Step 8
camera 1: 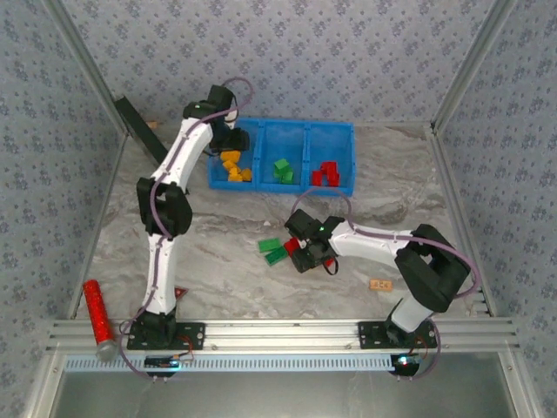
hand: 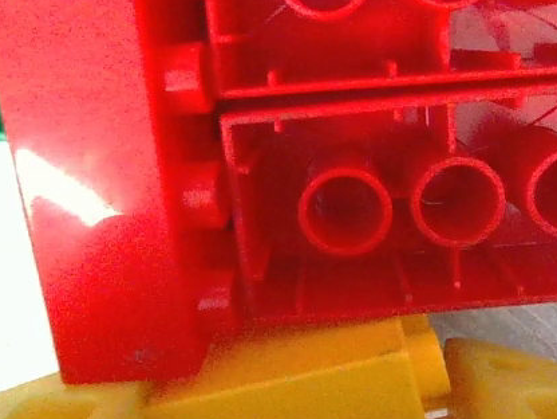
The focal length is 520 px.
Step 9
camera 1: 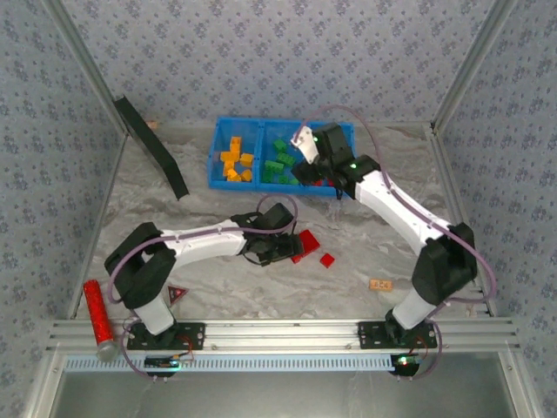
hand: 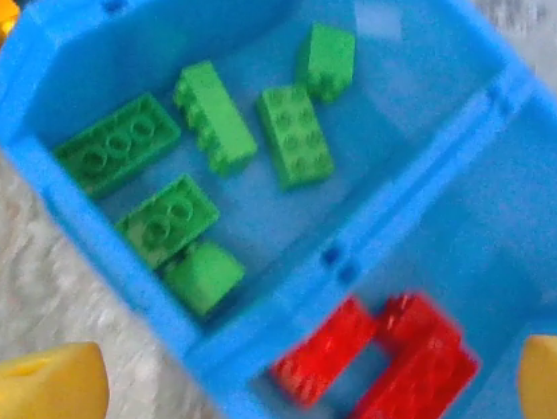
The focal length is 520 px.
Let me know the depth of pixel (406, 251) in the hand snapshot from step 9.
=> 0.354m.
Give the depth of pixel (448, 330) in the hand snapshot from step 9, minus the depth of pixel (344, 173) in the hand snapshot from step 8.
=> 0.223m.
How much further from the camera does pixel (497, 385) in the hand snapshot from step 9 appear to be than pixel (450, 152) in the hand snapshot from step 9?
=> 0.078m.
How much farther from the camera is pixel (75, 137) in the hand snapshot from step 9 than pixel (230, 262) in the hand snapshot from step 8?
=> 0.206m.
